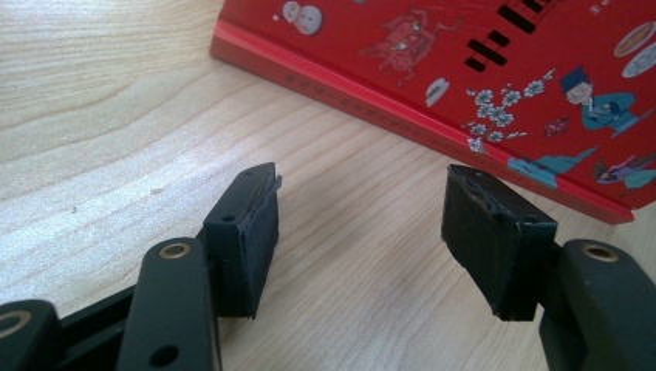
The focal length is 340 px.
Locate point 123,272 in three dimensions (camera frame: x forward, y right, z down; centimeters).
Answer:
(8.6, -5.3, 2.2)

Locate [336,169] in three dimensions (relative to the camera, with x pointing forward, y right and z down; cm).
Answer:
(12.8, 0.3, -0.6)

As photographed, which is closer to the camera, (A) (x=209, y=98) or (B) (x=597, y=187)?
(A) (x=209, y=98)

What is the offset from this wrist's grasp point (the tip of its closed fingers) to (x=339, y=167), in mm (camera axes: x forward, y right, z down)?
(17, -5, -9)

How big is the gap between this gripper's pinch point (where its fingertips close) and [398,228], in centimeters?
3.0

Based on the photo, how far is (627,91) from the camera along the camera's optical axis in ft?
0.44

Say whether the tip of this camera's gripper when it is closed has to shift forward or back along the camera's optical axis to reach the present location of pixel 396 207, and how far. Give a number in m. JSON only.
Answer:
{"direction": "forward", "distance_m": 0.022}

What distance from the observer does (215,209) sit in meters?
0.07

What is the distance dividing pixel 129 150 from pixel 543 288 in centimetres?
10.9

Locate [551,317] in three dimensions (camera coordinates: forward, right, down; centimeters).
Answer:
(6.1, 4.1, 2.4)

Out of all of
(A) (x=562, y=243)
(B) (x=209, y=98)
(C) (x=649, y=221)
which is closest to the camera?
(B) (x=209, y=98)

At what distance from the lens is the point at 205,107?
0.371ft

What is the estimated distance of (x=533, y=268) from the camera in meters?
0.06

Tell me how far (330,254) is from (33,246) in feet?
0.26

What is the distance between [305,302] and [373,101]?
0.263ft

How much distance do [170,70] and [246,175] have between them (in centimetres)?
5.2

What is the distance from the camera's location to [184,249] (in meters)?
0.07

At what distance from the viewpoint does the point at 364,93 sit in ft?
0.44

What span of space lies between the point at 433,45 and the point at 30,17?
0.424ft

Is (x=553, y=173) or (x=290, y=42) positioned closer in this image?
(x=290, y=42)

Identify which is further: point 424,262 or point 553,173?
point 553,173

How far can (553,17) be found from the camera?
114 mm

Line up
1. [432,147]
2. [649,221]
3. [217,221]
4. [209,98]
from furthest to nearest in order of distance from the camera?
1. [649,221]
2. [432,147]
3. [209,98]
4. [217,221]

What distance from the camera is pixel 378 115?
139 millimetres

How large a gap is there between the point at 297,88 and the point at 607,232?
20.3 cm

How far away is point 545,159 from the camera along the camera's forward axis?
0.540ft

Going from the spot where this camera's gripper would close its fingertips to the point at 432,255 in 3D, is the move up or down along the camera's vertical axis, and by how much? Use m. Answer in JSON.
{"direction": "down", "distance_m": 0.026}
